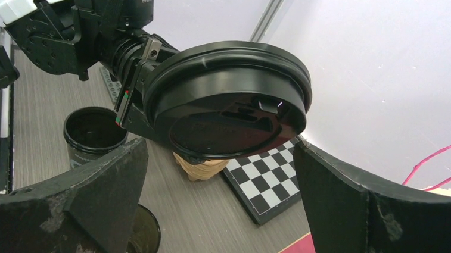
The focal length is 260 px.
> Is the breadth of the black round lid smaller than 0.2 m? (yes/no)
yes
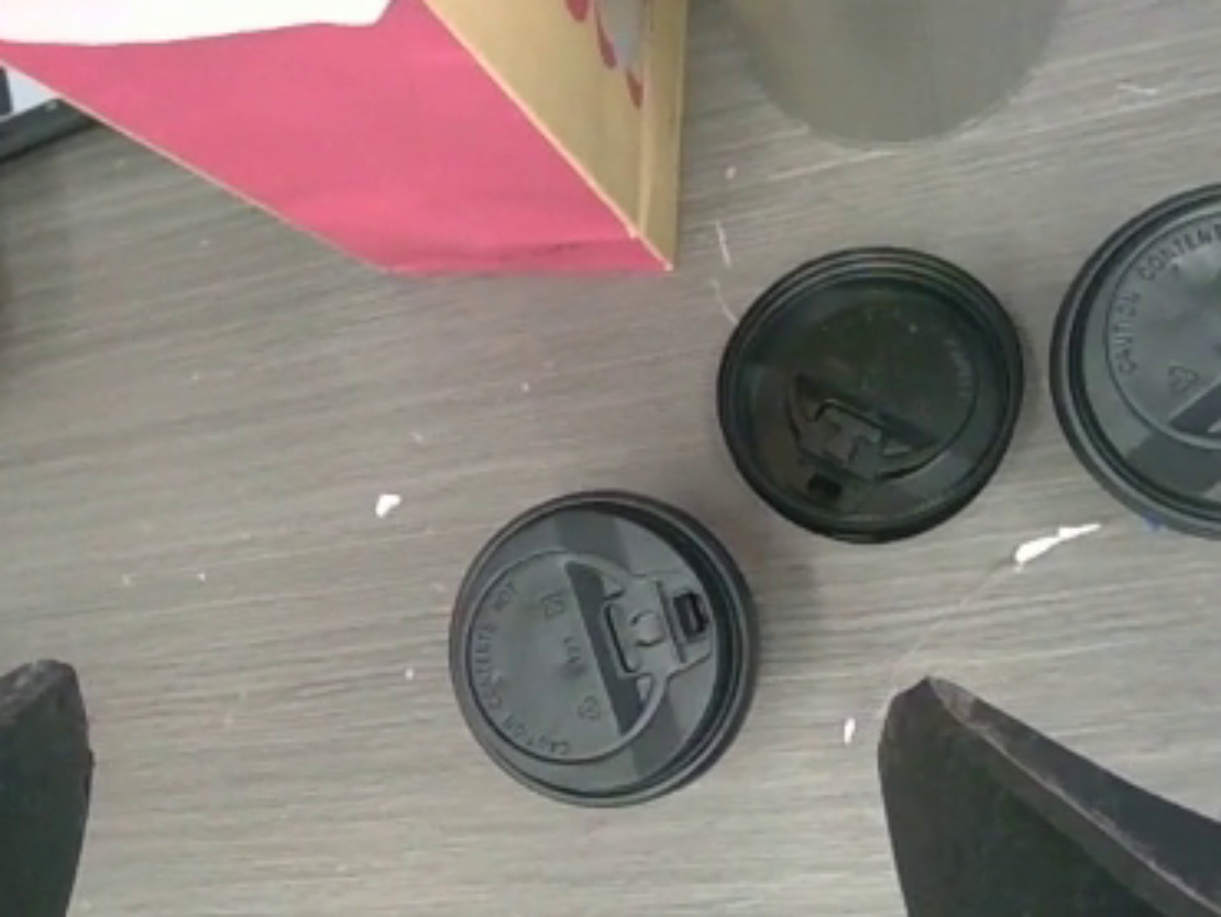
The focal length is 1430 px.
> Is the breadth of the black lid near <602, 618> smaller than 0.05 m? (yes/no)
no
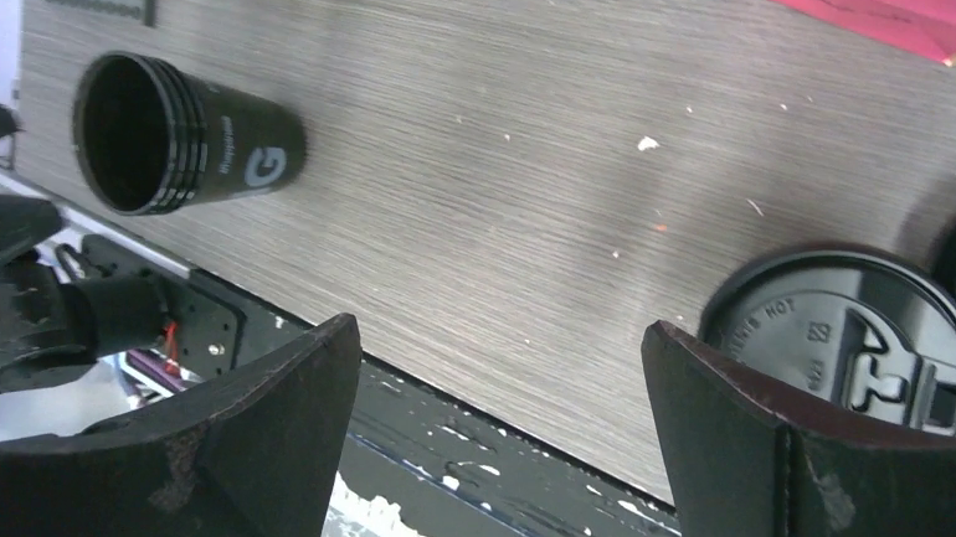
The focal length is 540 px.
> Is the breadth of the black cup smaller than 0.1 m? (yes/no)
yes
